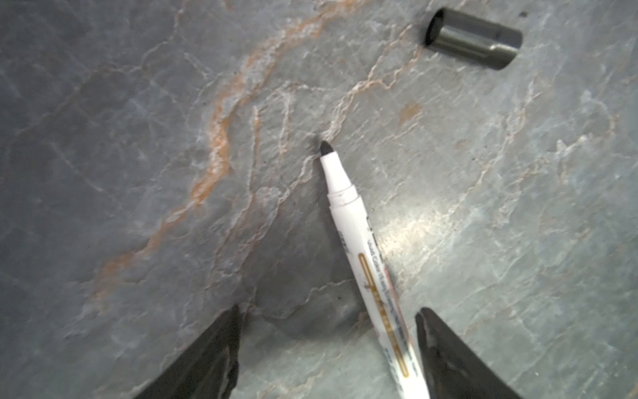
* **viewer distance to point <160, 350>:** 96 mm.
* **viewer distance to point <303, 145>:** 93 mm.
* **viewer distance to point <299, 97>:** 91 mm.
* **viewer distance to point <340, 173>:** 87 mm.
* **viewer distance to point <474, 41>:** 88 mm.
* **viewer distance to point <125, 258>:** 89 mm.
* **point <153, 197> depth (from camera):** 88 mm.
